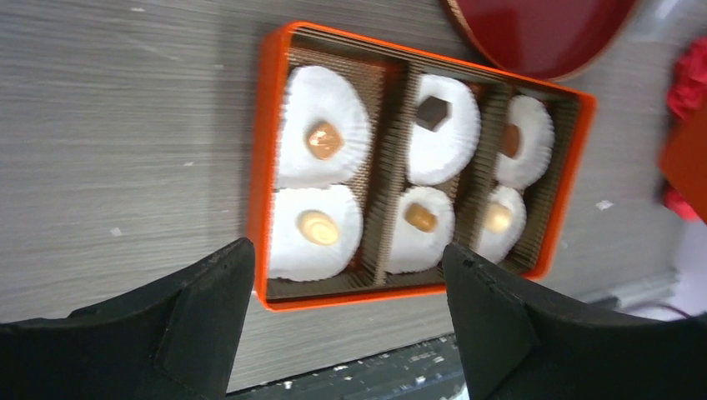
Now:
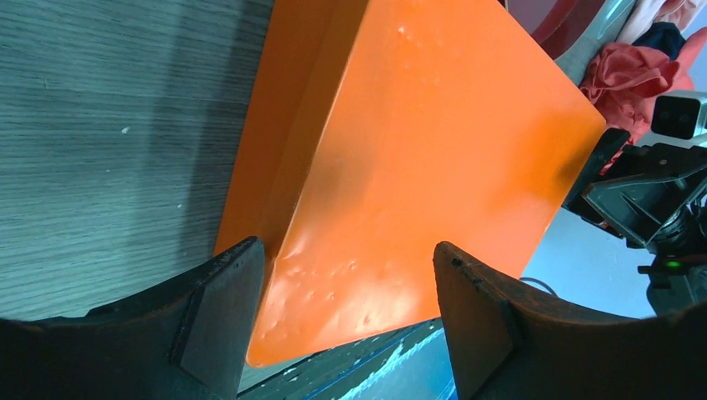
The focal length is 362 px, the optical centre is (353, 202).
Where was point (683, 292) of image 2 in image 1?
out of view
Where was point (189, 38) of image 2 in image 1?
[220, 109]
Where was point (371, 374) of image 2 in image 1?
[443, 398]
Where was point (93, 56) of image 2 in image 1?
[170, 125]
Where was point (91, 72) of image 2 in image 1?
[170, 134]
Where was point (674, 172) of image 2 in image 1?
out of view
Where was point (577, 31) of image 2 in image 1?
[609, 39]
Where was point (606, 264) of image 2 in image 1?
out of view
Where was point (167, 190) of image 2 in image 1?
[217, 200]
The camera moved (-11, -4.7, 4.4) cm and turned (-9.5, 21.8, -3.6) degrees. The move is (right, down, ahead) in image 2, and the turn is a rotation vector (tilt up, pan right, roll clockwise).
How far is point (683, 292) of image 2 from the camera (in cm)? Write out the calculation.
In image 1: out of view, so can't triangulate
Depth ≈ 37.7 cm
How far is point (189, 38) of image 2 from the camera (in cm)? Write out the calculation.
In image 1: (220, 109)
Lens distortion: small
Corrected for the turn = (220, 109) rotated by (9.5, -21.8, 3.6) degrees = (19, -12)
Parallax in x = 19 - 189 = -170 px
Pixels from centre = 19 - 353 = -334 px
Depth = (focal length · move right - pixels from centre · move ahead) / parallax = (362 · (-11) - (-334) · 4.4) / (-170) = (-3982 - (-1469.6)) / (-170) = -2512.4 / (-170) = 14.8 cm
